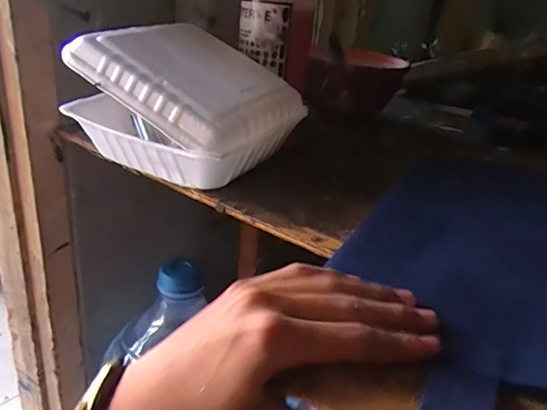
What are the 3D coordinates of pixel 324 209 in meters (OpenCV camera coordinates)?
(0.045, 0.004, 0.438)

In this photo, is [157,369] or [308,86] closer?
[157,369]

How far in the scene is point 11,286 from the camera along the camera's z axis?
0.666 m

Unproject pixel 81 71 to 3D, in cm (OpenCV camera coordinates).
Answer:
(-16.3, -11.3, 41.6)

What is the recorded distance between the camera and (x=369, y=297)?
0.885 feet

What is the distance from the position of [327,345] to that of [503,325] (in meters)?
0.121

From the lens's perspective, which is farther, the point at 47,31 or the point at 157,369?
the point at 47,31

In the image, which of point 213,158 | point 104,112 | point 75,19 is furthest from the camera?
point 75,19

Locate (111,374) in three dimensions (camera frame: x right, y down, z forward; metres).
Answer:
(-0.090, 0.095, 0.271)

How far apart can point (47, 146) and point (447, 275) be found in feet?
1.519

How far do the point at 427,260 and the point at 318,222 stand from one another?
99 mm

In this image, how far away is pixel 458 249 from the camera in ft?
1.203

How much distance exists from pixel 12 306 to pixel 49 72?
1.118 ft

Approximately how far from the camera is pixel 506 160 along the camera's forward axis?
0.592 metres

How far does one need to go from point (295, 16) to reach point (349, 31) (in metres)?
0.629

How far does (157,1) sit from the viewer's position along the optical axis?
0.653 meters

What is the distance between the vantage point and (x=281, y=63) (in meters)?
0.533

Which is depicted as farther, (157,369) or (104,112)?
(104,112)

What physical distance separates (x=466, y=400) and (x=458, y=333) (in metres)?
0.060

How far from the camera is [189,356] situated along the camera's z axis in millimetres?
245

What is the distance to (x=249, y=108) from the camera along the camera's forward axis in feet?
1.414

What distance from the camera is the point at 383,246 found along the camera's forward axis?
1.180ft

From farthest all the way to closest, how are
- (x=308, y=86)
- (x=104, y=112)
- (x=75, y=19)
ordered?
(x=308, y=86) > (x=75, y=19) > (x=104, y=112)
